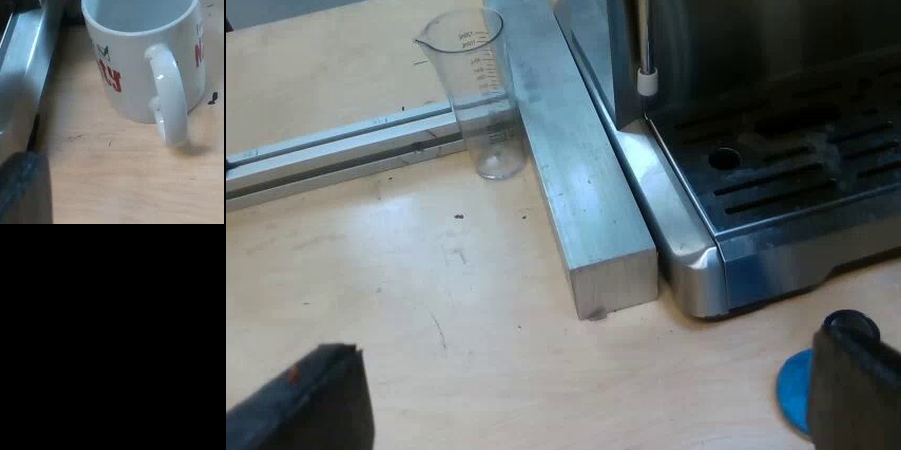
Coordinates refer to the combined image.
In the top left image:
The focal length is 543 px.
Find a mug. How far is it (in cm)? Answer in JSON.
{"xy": [134, 66], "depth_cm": 36.2}
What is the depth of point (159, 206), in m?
0.36
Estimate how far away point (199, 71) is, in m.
0.40
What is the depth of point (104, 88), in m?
0.42
